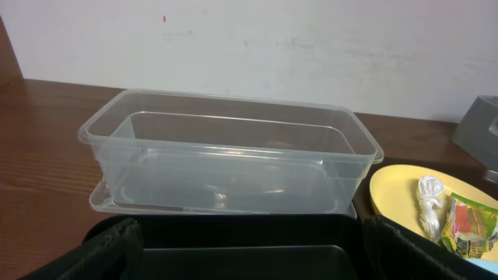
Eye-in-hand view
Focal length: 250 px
Give the along-axis distance from the fingertip plane to the yellow plate located at x=394, y=180.
252 mm.
How far must I translate sideways so my jaws align with the yellow plate located at x=394, y=180?
223 mm to the right.
